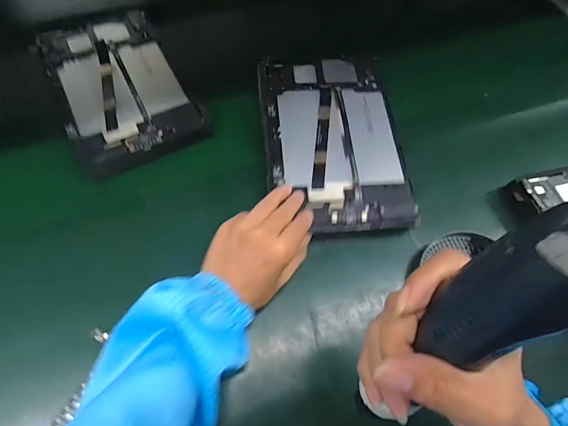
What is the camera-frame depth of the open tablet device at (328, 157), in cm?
40.9
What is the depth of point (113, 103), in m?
0.444
